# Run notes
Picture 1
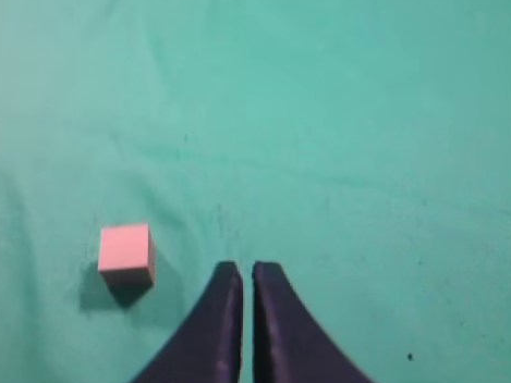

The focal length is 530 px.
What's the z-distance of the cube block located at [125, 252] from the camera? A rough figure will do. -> 318 millimetres.
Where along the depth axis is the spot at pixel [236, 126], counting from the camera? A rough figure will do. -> 400 millimetres.
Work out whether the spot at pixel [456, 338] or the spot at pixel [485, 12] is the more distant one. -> The spot at pixel [485, 12].
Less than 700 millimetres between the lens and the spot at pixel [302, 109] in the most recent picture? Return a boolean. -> True
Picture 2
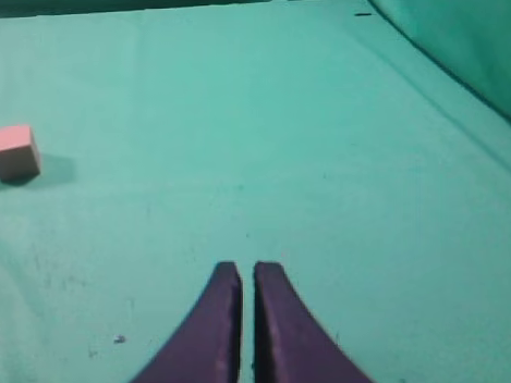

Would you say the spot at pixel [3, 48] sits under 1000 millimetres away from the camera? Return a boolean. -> True
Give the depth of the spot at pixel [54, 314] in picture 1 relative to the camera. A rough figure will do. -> 330 millimetres.
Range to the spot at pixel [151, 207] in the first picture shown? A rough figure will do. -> 366 millimetres.
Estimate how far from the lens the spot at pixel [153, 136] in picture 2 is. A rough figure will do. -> 351 millimetres.
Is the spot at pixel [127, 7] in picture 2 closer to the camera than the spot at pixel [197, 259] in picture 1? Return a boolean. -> False
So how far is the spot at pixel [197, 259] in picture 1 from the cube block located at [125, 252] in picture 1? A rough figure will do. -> 49 millimetres.
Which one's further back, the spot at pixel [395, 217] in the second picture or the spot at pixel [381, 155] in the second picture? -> The spot at pixel [381, 155] in the second picture.
